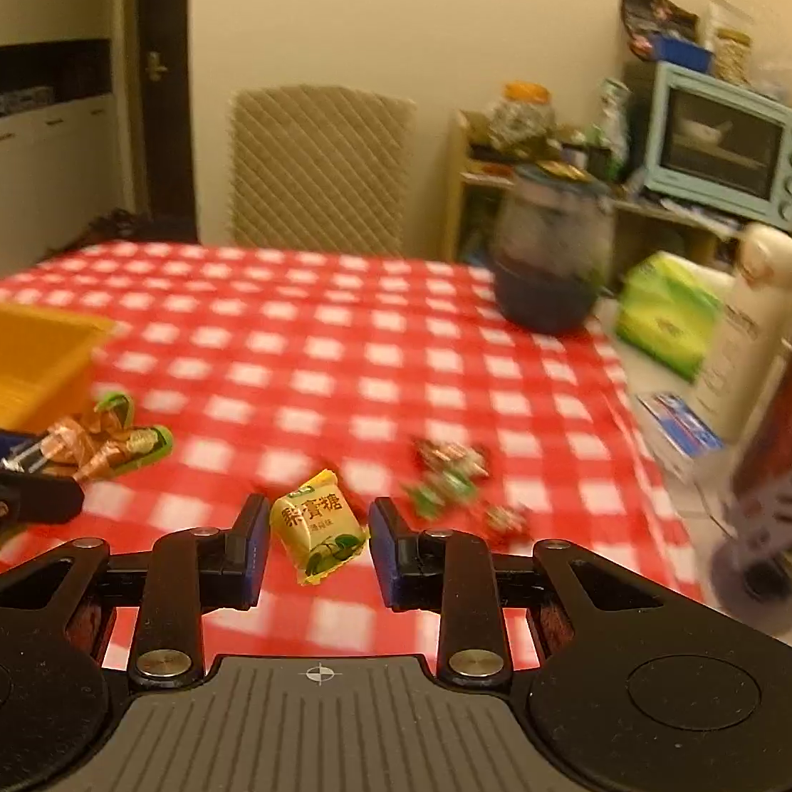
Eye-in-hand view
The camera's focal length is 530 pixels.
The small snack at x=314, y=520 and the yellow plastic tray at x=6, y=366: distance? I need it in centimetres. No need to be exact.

About 42 cm apart.

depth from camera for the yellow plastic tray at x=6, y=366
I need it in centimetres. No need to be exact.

It's about 43 cm away.

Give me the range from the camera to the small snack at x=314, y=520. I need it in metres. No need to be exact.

I'd say 0.14 m.

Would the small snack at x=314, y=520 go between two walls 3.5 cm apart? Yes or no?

yes

